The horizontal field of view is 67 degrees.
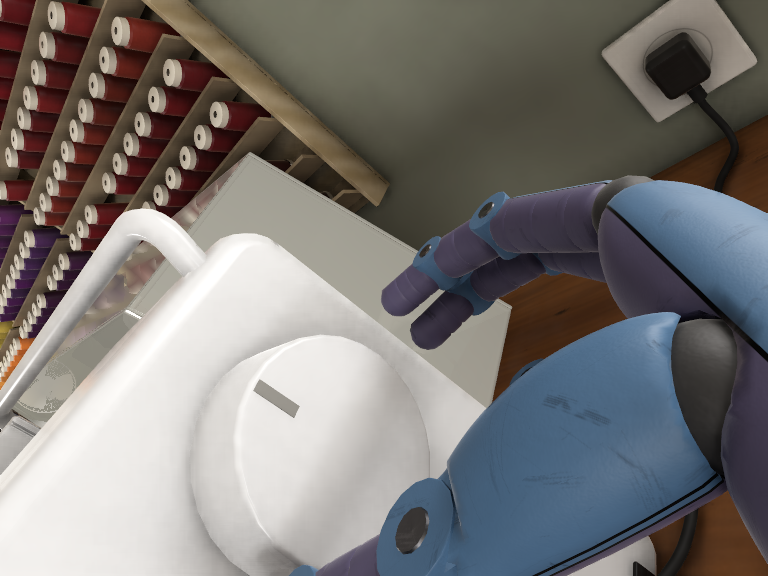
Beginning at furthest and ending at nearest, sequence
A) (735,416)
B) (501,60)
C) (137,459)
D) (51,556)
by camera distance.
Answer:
(501,60), (137,459), (51,556), (735,416)

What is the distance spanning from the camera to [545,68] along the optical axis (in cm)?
51.1

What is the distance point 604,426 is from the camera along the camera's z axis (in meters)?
0.081

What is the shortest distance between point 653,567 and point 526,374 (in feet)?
0.910

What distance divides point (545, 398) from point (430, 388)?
16.8 centimetres

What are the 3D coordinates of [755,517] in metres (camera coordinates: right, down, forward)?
(0.044, 0.027, 0.068)

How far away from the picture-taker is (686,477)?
0.256 ft

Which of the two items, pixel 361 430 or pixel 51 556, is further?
pixel 361 430

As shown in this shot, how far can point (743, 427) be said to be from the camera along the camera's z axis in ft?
0.231

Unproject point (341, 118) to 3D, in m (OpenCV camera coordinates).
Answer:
(-0.045, -0.181, 0.614)

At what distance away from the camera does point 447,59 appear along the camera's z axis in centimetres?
53.2

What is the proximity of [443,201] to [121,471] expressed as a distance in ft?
1.746

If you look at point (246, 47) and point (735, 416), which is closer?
point (735, 416)

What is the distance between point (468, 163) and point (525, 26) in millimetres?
152

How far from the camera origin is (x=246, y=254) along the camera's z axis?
0.718 ft

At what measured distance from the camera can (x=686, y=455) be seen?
77 millimetres

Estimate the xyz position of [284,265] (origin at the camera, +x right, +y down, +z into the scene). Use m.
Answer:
(-0.039, -0.009, 0.228)

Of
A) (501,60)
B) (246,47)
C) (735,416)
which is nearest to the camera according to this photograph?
(735,416)

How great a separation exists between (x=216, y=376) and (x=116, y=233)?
0.237 feet

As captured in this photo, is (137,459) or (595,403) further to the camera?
(137,459)

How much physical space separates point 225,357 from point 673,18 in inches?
17.28

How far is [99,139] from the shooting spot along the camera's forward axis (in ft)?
2.179

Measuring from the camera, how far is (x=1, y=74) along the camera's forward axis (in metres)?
0.630
